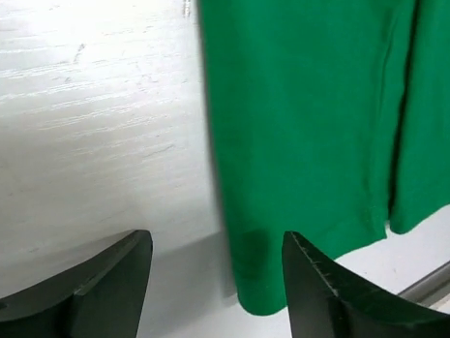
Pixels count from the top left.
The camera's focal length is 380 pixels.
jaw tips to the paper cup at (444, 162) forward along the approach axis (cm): not in frame
pixel of the green cloth short-sleeved t-shirt: (313, 105)
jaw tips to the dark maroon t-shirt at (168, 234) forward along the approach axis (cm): can't see any dark maroon t-shirt
